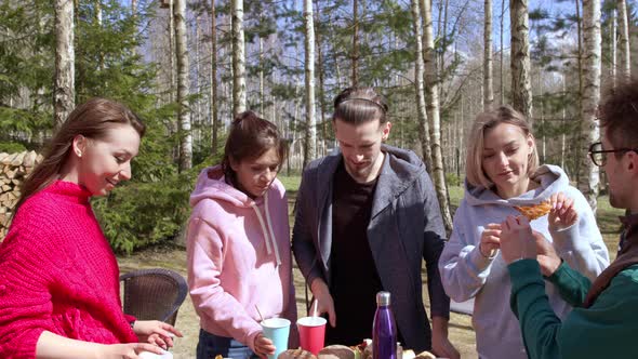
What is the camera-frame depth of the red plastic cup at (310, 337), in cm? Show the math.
Opposite edges: (315, 316), (315, 355)
Actual span parallel to the image plane: about 14.3 cm
Span in the image = 355 - 316 = 39 px
Focal length: about 510 px
Depth = focal length * actual span / span in the image = 510 * 14.3 / 39 = 187.0 cm
